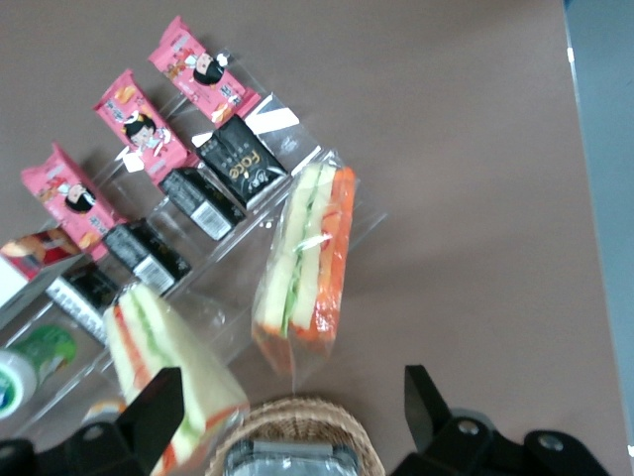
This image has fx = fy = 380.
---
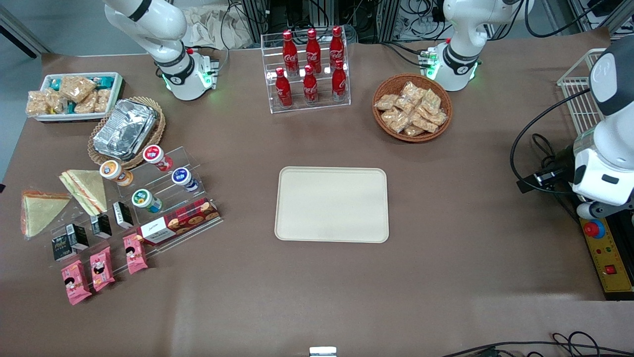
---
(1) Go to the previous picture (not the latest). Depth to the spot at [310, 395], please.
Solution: 512 mm.
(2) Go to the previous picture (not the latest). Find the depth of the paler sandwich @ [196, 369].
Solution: 286 mm.
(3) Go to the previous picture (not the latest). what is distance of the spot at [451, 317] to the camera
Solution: 502 mm.
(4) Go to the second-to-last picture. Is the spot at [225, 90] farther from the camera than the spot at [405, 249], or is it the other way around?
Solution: The spot at [405, 249].
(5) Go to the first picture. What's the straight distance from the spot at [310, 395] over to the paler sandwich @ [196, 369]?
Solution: 264 mm.
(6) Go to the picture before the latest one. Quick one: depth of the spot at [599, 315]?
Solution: 506 mm.
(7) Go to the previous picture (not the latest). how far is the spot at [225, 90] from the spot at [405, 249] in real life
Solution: 283 mm.
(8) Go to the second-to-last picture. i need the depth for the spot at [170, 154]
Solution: 401 mm.
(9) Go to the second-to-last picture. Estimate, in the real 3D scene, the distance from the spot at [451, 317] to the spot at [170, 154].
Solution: 395 mm.
